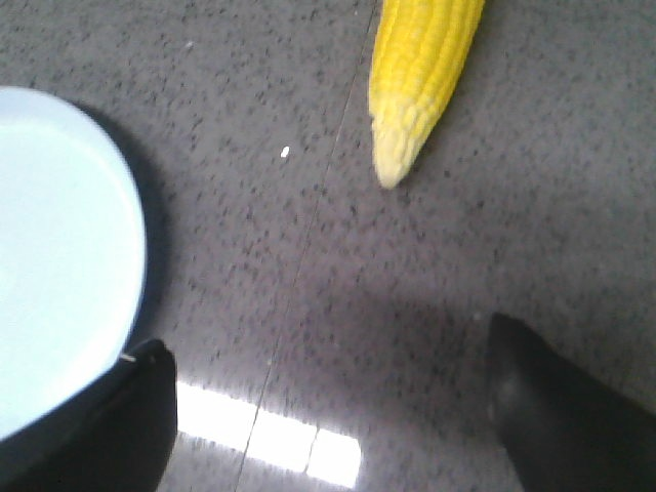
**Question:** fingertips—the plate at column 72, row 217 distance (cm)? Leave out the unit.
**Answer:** 20.7

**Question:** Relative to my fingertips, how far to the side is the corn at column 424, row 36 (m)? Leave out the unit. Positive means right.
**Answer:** 0.041

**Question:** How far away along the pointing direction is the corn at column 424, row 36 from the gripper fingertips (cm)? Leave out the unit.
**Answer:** 14.8

